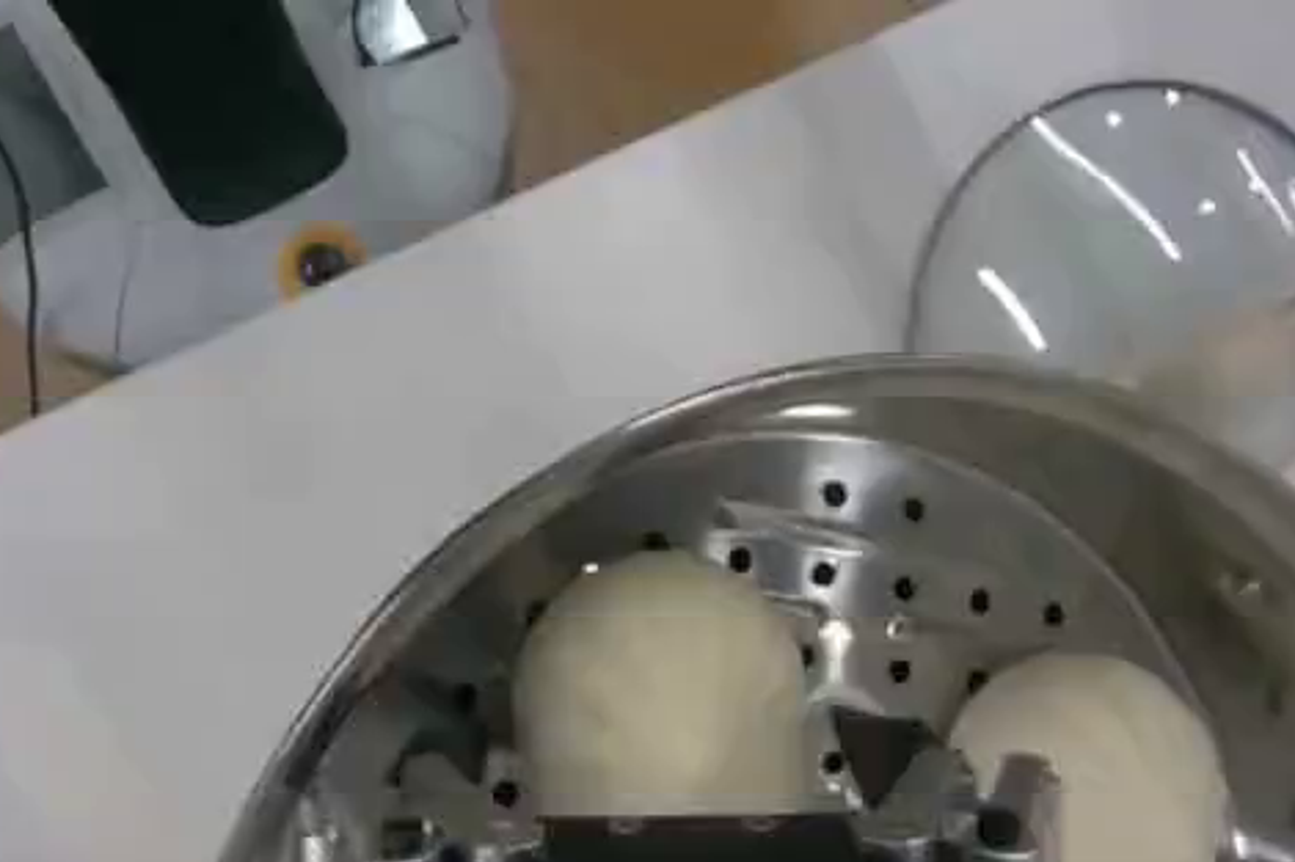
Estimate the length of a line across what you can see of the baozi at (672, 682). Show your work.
Actual size ≈ 6.6 cm
Opposite edges: (516, 682), (803, 682)
Size in the image = 803 − 516 = 287 px
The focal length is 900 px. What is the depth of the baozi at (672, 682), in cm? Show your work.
Depth = focal length × actual size / size in the image = 900 × 6.6 / 287 = 20.7 cm
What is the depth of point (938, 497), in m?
0.256
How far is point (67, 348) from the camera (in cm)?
82.0
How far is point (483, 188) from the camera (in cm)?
87.7
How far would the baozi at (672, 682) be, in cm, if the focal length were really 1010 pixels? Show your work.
Depth = focal length × actual size / size in the image = 1010 × 6.6 / 287 = 23.2 cm
